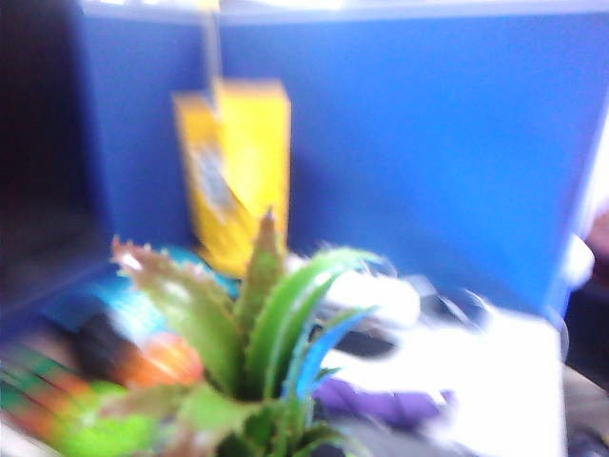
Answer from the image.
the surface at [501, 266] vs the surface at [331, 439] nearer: The surface at [331, 439].
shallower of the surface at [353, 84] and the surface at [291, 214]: The surface at [353, 84].
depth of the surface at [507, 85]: 502 mm.
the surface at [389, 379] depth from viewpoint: 466 mm.
